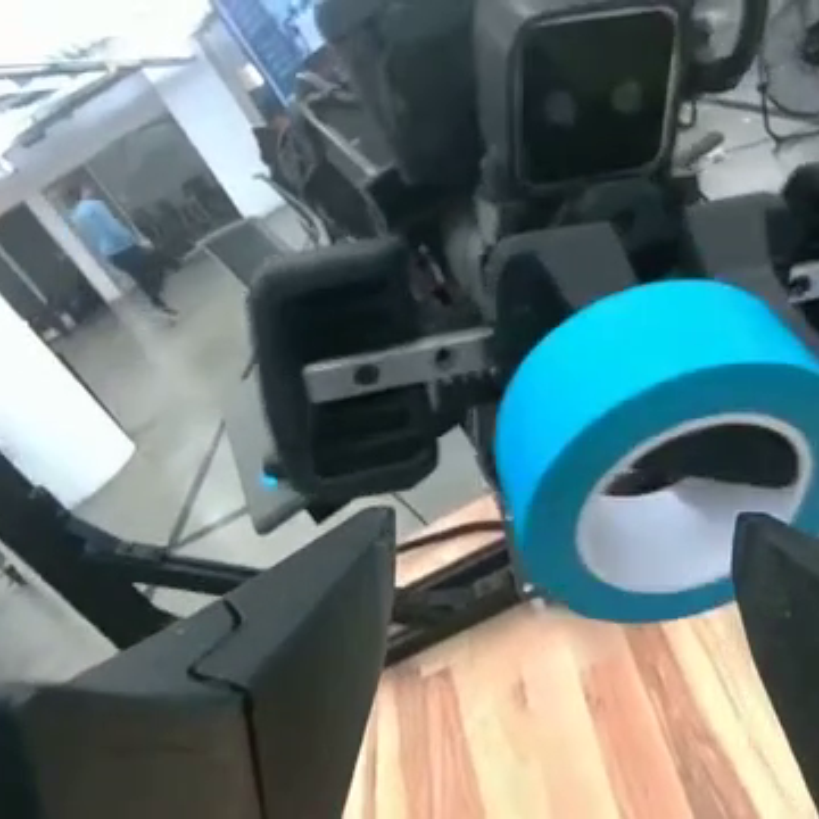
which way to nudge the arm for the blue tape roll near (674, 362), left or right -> right
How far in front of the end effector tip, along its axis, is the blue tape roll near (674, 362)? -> 1.0cm
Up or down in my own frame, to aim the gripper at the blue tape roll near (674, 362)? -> up
